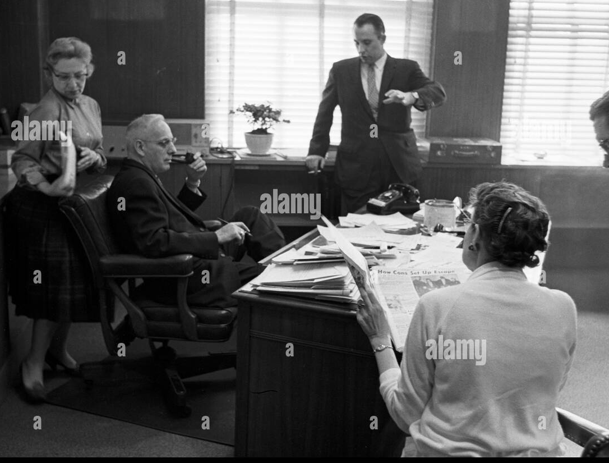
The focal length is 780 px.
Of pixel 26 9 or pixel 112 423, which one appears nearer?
pixel 112 423

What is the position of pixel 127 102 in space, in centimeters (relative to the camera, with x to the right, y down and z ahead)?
(-118, -86, 519)

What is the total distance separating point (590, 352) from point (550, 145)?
2071 millimetres

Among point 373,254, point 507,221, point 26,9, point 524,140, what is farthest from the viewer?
point 524,140

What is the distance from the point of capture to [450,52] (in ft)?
17.7

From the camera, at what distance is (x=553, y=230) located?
553 cm

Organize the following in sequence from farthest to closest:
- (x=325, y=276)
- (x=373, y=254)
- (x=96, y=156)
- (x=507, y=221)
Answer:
(x=96, y=156)
(x=373, y=254)
(x=325, y=276)
(x=507, y=221)

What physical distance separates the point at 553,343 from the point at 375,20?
3.03 m

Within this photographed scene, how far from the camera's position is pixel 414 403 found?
1.85 m

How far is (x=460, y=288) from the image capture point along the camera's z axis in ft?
5.94

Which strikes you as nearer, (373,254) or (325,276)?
(325,276)

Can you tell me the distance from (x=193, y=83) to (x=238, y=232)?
2081 mm

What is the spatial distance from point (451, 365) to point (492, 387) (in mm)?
102

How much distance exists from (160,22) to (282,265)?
2906 millimetres

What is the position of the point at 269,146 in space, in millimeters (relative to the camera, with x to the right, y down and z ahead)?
(-233, -563, 5207)

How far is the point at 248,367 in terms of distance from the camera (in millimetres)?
2593

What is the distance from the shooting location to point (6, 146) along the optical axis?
13.0ft

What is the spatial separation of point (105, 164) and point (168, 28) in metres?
1.76

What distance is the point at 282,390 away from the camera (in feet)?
8.42

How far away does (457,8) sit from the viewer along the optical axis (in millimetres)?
5354

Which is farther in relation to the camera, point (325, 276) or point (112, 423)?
point (112, 423)

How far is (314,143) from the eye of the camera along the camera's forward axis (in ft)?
15.8

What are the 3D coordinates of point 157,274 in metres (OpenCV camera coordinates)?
(-0.59, 0.17, 3.13)
